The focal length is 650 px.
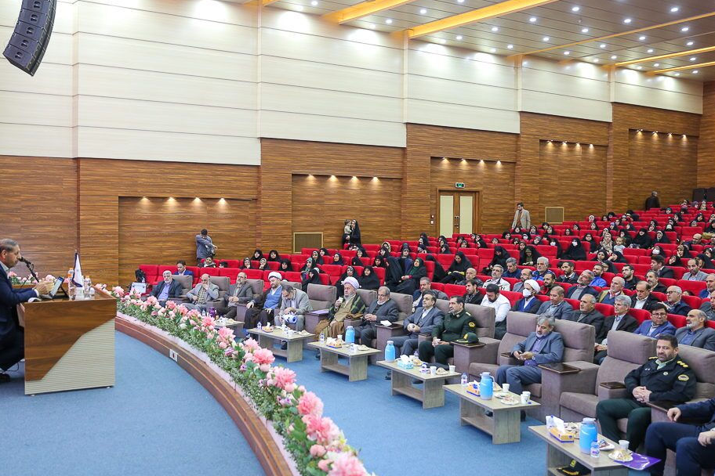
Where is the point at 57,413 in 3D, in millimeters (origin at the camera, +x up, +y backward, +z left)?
(-1293, -4707, 2202)

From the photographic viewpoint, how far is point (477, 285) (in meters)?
8.62

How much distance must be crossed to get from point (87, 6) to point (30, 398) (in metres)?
9.80

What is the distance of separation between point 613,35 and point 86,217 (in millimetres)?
13045

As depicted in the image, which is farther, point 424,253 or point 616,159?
point 616,159

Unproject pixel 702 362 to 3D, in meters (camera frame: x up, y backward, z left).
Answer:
(-0.85, -4.56, -2.37)

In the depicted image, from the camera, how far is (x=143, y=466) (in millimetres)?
3844

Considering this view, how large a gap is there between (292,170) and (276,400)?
441 inches

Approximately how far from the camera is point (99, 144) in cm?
1270

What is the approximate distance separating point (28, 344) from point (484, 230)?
47.8ft

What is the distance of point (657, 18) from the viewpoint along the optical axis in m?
14.8

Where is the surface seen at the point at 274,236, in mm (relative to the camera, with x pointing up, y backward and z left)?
(26, -14825, 1911)

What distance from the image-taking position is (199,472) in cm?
381

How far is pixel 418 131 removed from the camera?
55.1 ft

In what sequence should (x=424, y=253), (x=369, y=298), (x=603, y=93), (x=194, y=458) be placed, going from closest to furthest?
(x=194, y=458), (x=369, y=298), (x=424, y=253), (x=603, y=93)

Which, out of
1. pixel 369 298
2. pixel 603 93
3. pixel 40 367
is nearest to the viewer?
pixel 40 367

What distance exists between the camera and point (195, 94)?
13700mm

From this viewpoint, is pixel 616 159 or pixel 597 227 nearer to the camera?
pixel 597 227

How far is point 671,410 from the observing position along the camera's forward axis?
4082 millimetres

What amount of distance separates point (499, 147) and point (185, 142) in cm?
898

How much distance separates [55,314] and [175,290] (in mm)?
5662

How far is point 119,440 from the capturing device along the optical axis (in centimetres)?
424

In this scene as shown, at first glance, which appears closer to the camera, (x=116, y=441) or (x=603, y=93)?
(x=116, y=441)
